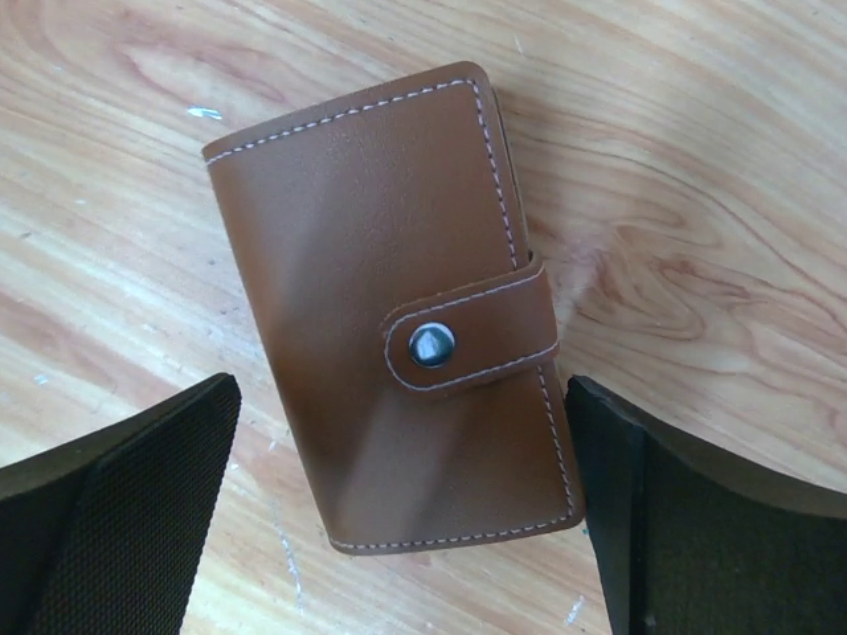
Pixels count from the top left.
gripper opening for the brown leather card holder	0.068 m
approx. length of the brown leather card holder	0.104 m
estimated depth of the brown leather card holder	0.119 m
